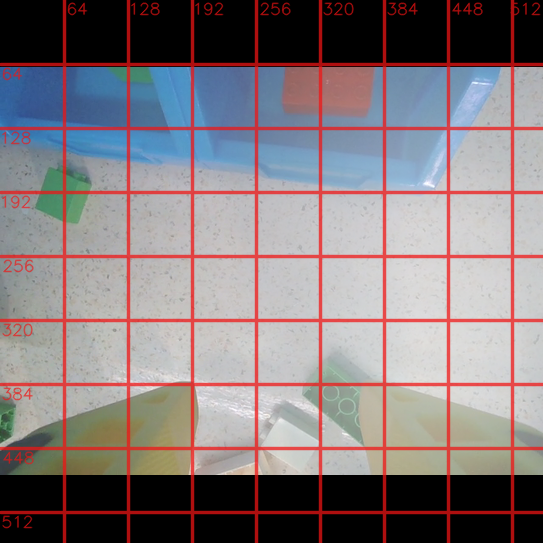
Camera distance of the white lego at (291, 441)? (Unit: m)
Around 0.265 m.
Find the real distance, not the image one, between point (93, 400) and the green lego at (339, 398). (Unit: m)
Around 0.224 m.
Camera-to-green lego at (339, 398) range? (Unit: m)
Around 0.255 m.
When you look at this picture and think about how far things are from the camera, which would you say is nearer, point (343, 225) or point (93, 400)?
Point (343, 225).
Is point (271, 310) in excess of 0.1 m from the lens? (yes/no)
Yes.
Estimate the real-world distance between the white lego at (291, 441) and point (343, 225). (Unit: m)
Around 0.177 m.
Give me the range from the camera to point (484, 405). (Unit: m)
Around 0.257 m.
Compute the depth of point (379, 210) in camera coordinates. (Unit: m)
Around 0.258 m.
